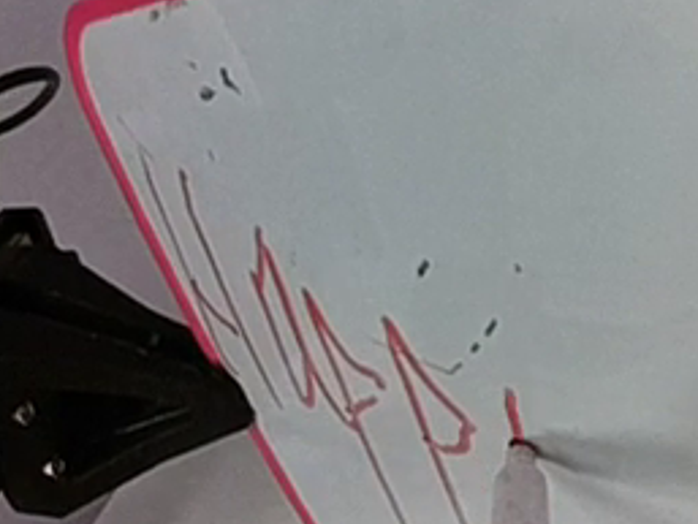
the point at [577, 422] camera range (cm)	12.9
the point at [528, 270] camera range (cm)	11.8
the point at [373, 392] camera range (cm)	17.9
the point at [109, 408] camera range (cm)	26.4
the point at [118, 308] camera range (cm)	25.7
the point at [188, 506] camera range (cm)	56.3
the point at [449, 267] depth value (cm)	13.3
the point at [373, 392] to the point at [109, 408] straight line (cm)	11.3
